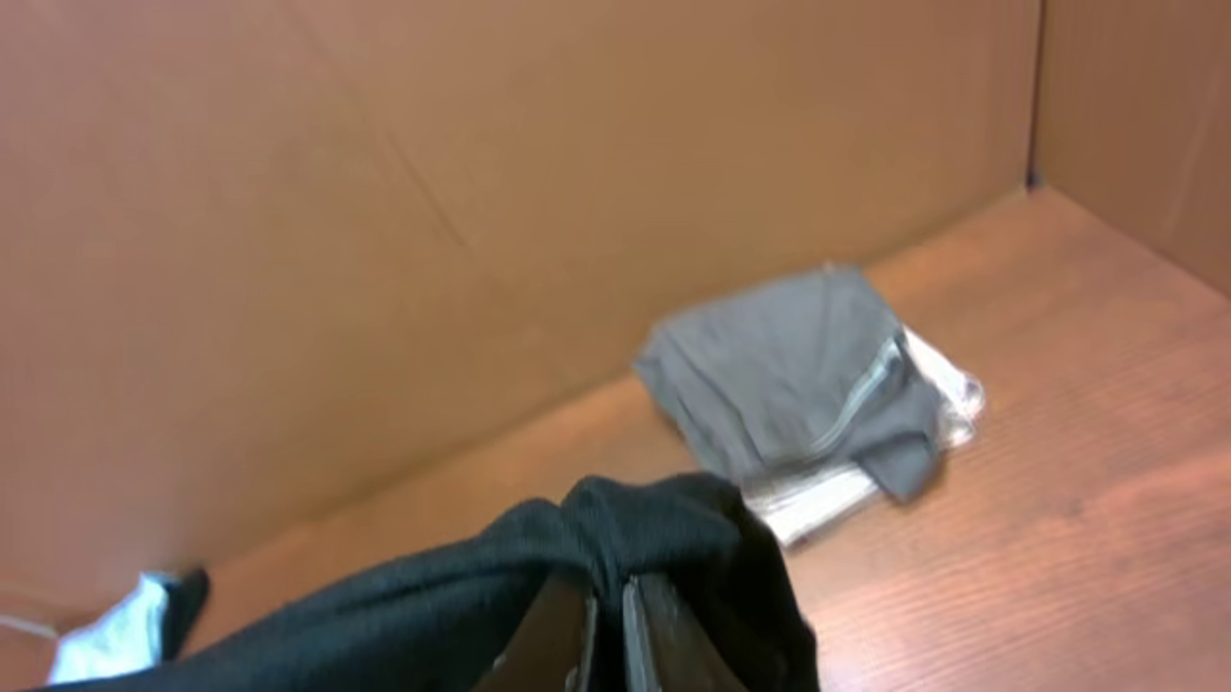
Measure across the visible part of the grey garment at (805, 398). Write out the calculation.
Actual size ≈ 21.9 cm
Endpoints: (698, 458), (900, 347)
Apparent size = √((900 − 698)² + (458 − 347)²) = 230 px
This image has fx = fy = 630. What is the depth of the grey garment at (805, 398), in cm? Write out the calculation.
Distance = focal length × actual size ÷ apparent size = 630 × 21.9 ÷ 230 = 60.0 cm
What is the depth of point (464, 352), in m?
0.77
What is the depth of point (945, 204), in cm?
80.0
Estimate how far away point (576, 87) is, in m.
0.59
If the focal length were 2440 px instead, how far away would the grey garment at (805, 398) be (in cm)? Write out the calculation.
Distance = focal length × actual size ÷ apparent size = 2440 × 21.9 ÷ 230 = 232.3 cm
